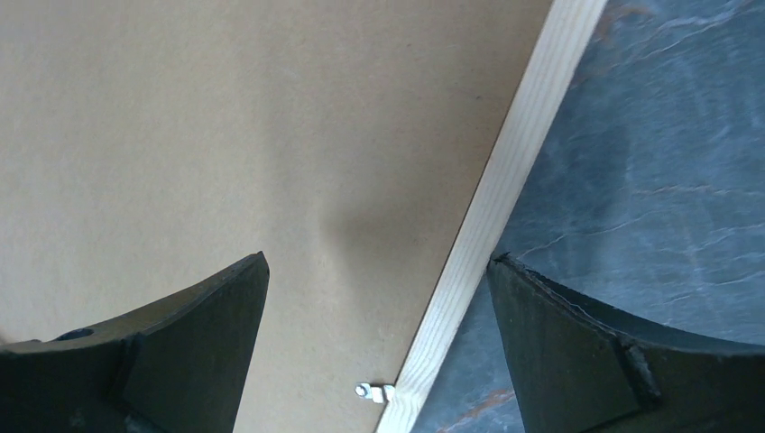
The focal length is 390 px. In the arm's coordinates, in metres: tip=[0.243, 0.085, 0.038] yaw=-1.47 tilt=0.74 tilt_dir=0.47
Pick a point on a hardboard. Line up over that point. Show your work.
Hardboard: at (226, 130)
Spot straight below the gripper: (398, 241)
Error right in the image ≈ -0.088 m
Error up in the image ≈ 0.050 m
Image right, in the arm's axes = (cos(yaw), sin(yaw)) = (cos(-1.47), sin(-1.47)) = (0.101, -0.995)
Image up, in the arm's axes = (-sin(yaw), cos(yaw)) = (0.995, 0.101)
Move = error right · image right + error up · image up = -0.088 · (0.101, -0.995) + 0.050 · (0.995, 0.101) = (0.041, 0.093) m
Target = tip + move = (0.243, 0.085) + (0.041, 0.093) = (0.284, 0.178) m
Length of the move = √(0.041² + 0.093²) = 0.102 m
Lined up already (within 0.02 m)? 0.102 ≥ 0.02, so no
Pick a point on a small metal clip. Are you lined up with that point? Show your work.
Small metal clip: at (378, 392)
Spot straight below the gripper: (398, 241)
Error right in the image ≈ -0.010 m
Error up in the image ≈ -0.081 m
Image right, in the arm's axes = (cos(yaw), sin(yaw)) = (cos(-1.47), sin(-1.47)) = (0.101, -0.995)
Image up, in the arm's axes = (-sin(yaw), cos(yaw)) = (0.995, 0.101)
Move = error right · image right + error up · image up = -0.010 · (0.101, -0.995) + (-0.081) · (0.995, 0.101) = (-0.082, 0.002) m
Target = tip + move = (0.243, 0.085) + (-0.082, 0.002) = (0.161, 0.087) m
Length of the move = √((-0.082)² + 0.002²) = 0.082 m
Lined up (within 0.02 m)? 0.082 ≥ 0.02, so no
